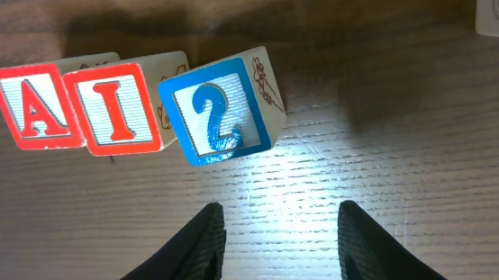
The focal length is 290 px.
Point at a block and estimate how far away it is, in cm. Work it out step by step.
Position in the image: (221, 99)
Endpoints: (210, 64), (240, 155)
Size in pixels = sqrt((240 - 210)**2 + (155 - 64)**2) = 96 px
True size ~ 2.9 cm
Depth = focal length * true size / size in pixels = 290 * 2.9 / 96 = 8.8 cm
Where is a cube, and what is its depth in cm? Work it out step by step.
Position in the image: (29, 90)
Endpoints: (53, 61), (65, 147)
Size in pixels = sqrt((65 - 53)**2 + (147 - 61)**2) = 87 px
True size ~ 3.0 cm
Depth = focal length * true size / size in pixels = 290 * 3.0 / 87 = 10.0 cm
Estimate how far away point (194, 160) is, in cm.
9.3
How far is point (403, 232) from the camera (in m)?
0.123
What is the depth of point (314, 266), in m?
0.137
